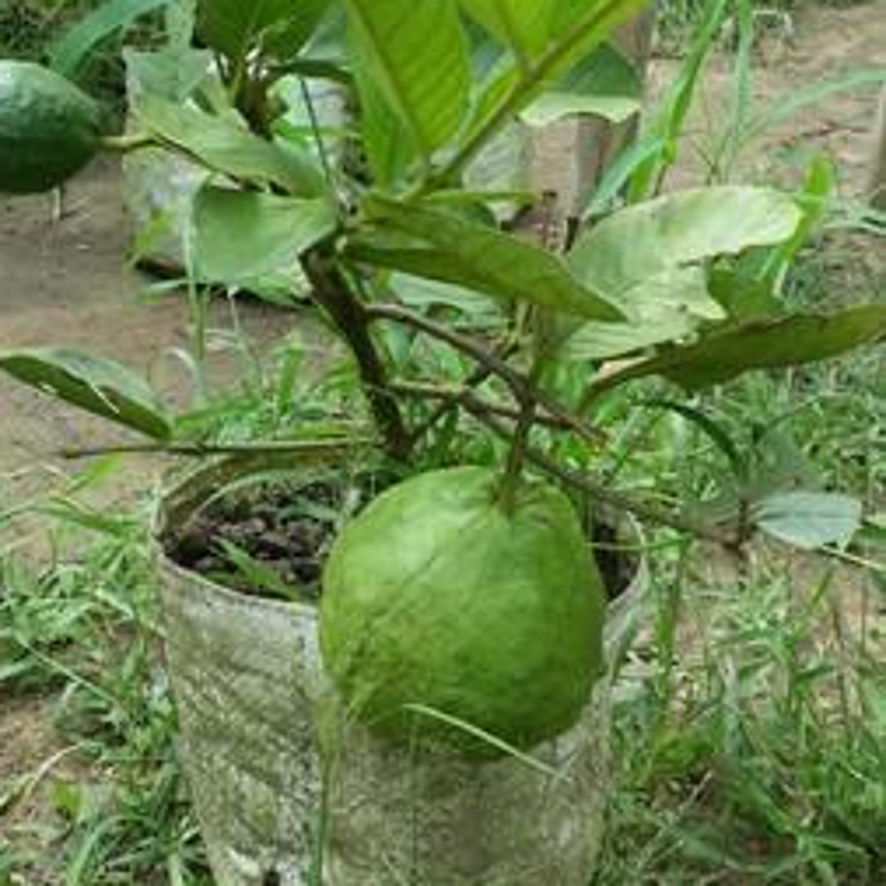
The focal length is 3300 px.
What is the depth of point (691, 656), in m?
1.82
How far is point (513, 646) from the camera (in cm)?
124.2
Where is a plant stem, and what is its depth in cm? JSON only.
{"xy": [586, 478], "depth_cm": 138.4}
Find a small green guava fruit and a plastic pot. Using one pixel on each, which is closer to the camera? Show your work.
Small green guava fruit: pixel (464, 614), depth ≈ 124.7 cm
Plastic pot: pixel (369, 803), depth ≈ 141.6 cm
Comparison: 124.7 < 141.6
Closer: small green guava fruit
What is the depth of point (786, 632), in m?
1.76
